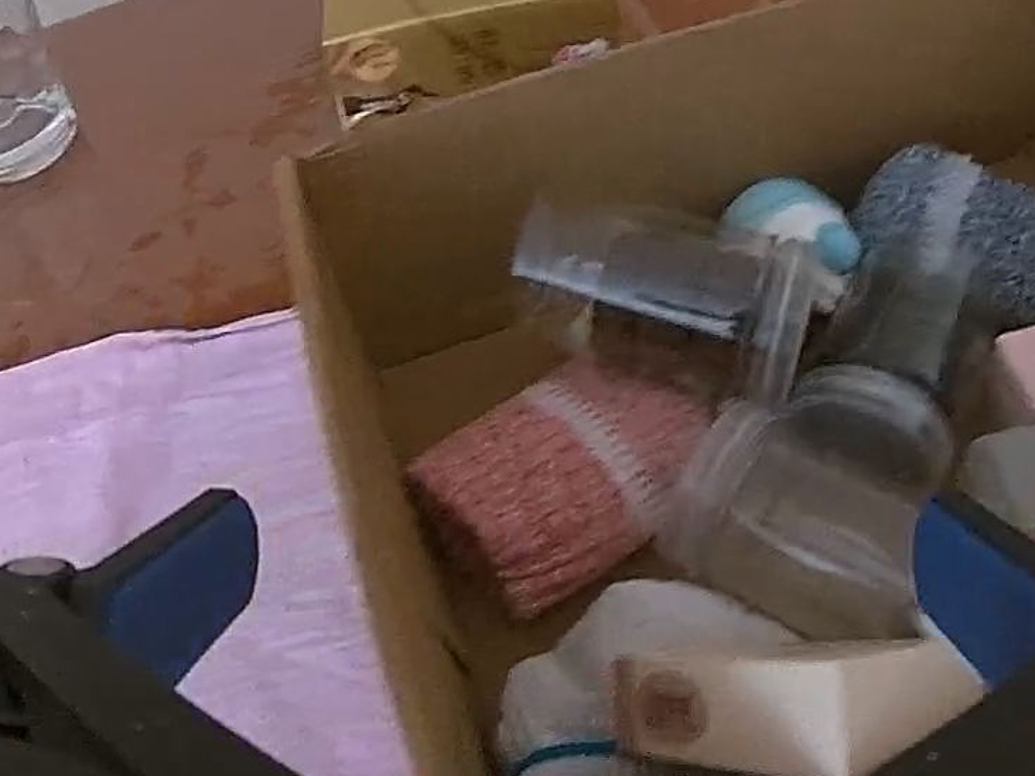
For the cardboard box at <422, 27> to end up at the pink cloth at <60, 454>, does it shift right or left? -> Left.
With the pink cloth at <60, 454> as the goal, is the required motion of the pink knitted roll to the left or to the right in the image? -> Left.
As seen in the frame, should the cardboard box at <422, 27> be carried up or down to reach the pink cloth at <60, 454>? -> Down.
